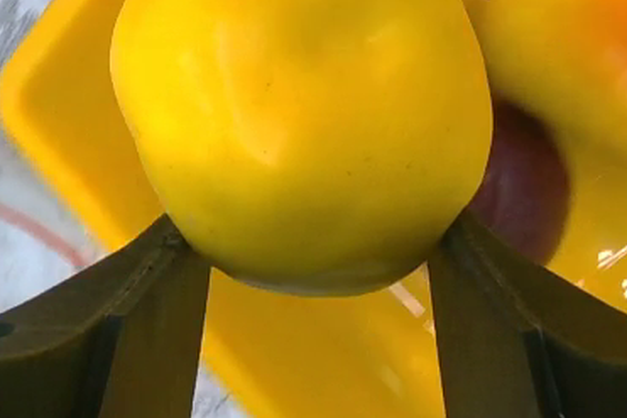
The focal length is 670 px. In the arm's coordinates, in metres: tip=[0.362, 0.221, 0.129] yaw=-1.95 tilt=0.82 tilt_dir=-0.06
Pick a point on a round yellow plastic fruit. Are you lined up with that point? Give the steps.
Round yellow plastic fruit: pixel (303, 92)
Going straight down, the gripper lands at: (322, 209)
Gap right in the picture ≈ 0.011 m, after correcting for the viewing angle (in raw pixels, the point is left of the landing spot)
Gap up in the picture ≈ 0.028 m
Picture right, in the arm's axes = (cos(yaw), sin(yaw)) = (cos(-1.95), sin(-1.95)) = (-0.370, -0.929)
Picture up, in the arm's axes = (-sin(yaw), cos(yaw)) = (0.929, -0.370)
Move = gap right × picture right + gap up × picture up = 0.011 × (-0.370, -0.929) + 0.028 × (0.929, -0.370) = (0.022, -0.021) m
Goal = tip + move = (0.362, 0.221) + (0.022, -0.021) = (0.384, 0.200) m
Distance to move = √(0.022² + (-0.021)²) = 0.030 m
Lined up (within 0.02 m)? 0.030 ≥ 0.02, so no
